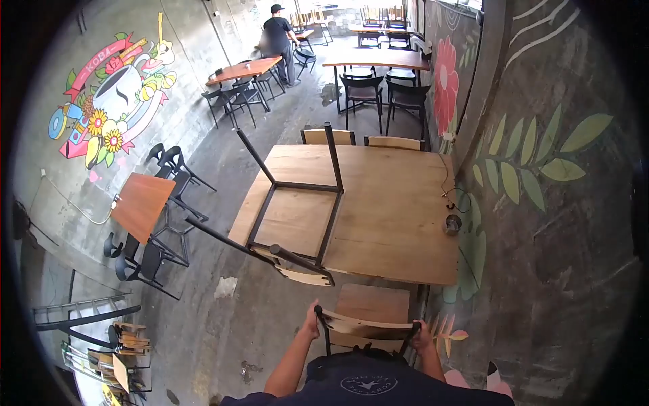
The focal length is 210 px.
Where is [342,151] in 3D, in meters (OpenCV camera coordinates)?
(0.068, -0.317, 1.134)

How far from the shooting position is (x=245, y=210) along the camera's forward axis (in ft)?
3.47

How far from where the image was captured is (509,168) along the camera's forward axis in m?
0.50

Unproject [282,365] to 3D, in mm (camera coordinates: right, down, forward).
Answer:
(-120, 401, 407)

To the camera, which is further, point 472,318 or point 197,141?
point 197,141

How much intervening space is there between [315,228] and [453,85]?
1.34m

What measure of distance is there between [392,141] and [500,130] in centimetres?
65.1

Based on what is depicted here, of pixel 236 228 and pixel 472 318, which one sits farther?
pixel 236 228

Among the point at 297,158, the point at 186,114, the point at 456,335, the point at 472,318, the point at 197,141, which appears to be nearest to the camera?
the point at 472,318

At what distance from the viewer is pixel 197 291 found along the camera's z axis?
1635mm

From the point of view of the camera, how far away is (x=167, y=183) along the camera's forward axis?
148.6 centimetres

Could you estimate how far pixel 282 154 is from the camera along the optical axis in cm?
122.4

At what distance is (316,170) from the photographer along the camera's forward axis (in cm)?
107.0

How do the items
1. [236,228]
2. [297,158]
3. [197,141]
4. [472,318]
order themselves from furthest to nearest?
[197,141] → [297,158] → [236,228] → [472,318]

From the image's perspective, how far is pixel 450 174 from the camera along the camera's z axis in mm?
909

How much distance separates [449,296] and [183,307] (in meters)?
2.25

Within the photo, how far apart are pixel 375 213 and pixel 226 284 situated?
1.52m

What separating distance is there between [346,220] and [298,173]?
1.241 ft

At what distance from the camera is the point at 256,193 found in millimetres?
1086

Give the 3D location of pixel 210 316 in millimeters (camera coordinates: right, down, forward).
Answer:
(-1104, 1005, 1494)

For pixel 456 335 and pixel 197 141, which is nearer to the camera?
pixel 456 335

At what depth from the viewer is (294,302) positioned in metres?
1.51

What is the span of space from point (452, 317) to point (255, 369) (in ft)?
5.11
